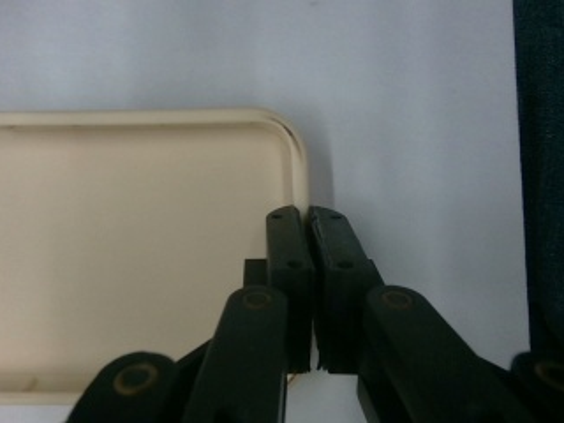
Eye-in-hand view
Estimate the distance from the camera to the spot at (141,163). Roughly 12.1 cm
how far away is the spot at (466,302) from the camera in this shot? Roughly 11.6 cm
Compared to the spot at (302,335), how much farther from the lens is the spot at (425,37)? Roughly 3.8 cm
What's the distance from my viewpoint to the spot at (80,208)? Roughly 12.6 cm
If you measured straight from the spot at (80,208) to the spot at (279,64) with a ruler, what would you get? Roughly 8.2 cm
